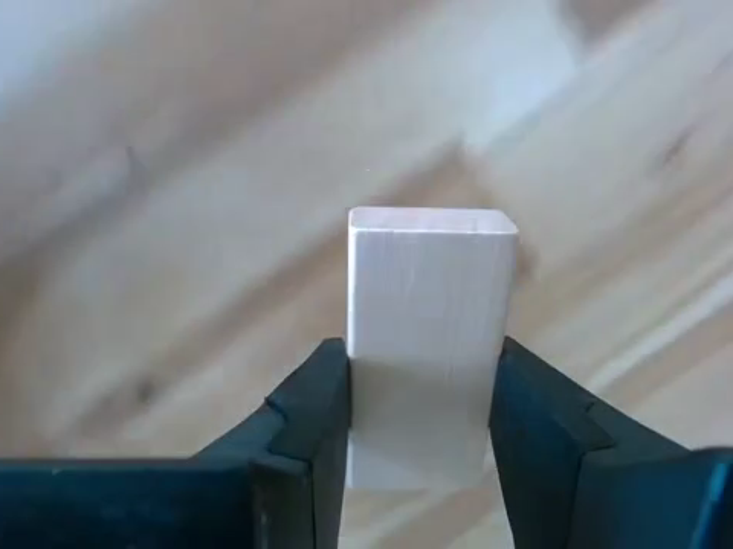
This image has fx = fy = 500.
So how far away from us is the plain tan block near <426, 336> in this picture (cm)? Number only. 9.1
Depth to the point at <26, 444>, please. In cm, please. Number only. 13.8
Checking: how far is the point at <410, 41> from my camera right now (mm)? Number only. 127
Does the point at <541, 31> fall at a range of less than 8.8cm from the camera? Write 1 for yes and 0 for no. 0
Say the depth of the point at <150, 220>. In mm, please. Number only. 129
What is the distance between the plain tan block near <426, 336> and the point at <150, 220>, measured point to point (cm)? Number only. 8.1
